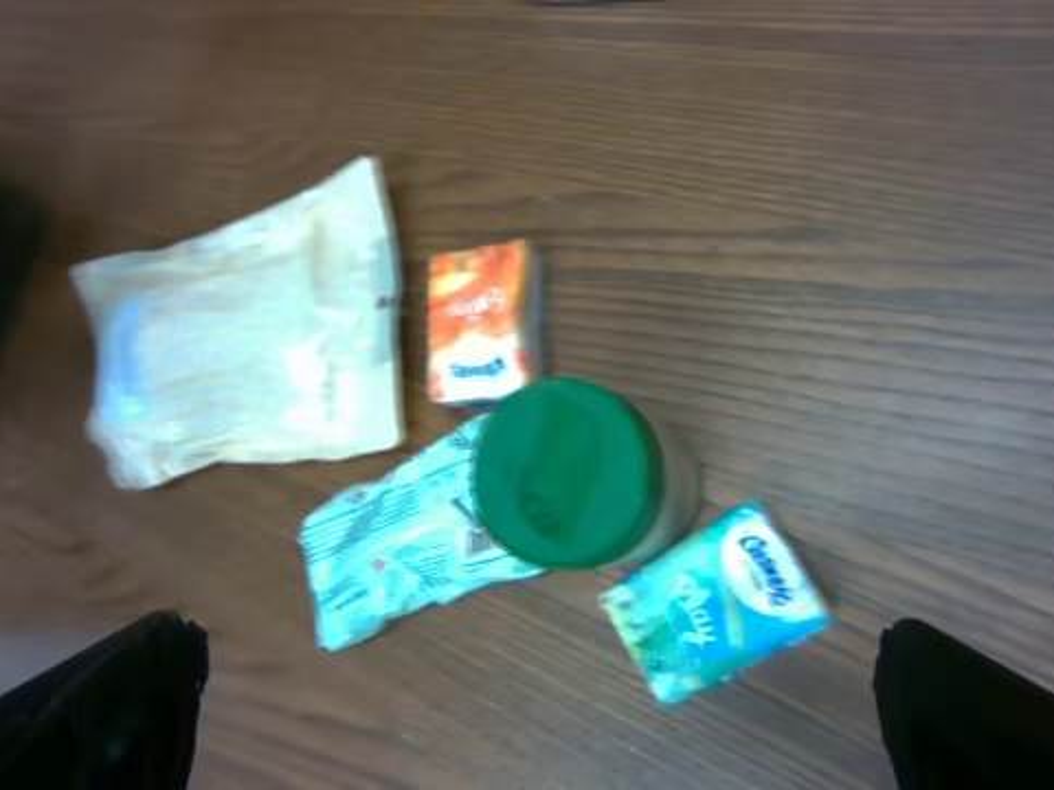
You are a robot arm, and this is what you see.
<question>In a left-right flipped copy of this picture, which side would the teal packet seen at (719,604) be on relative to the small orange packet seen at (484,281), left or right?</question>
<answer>left</answer>
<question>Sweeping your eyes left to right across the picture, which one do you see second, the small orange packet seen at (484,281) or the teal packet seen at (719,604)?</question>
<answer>the teal packet</answer>
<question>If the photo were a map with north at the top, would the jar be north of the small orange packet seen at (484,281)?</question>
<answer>no</answer>
